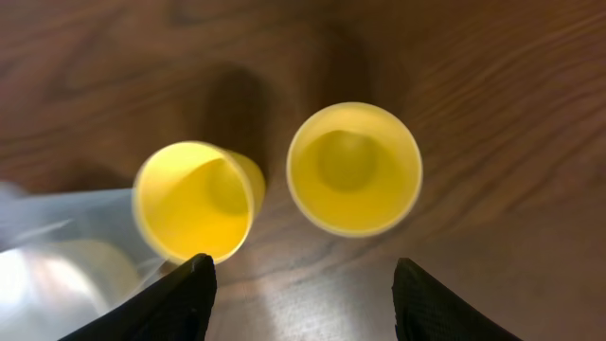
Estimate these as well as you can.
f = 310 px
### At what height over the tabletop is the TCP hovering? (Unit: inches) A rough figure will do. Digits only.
7

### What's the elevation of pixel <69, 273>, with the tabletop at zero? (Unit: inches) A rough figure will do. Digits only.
3

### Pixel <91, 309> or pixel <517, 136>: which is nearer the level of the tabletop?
pixel <517, 136>

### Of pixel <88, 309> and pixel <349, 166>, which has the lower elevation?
pixel <349, 166>

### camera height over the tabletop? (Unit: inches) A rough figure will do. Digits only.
10

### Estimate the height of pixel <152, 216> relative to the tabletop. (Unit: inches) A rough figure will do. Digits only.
3

